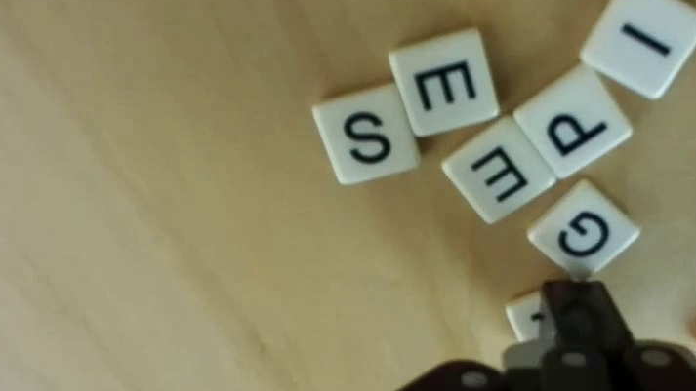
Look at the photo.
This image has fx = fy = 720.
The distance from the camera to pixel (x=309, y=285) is 0.176 meters.
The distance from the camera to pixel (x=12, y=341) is 0.195 meters.
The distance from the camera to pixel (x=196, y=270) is 0.178 meters.
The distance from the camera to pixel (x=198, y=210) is 0.171 meters.
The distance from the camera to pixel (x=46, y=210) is 0.176 meters.
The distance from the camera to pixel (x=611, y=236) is 0.154 meters.
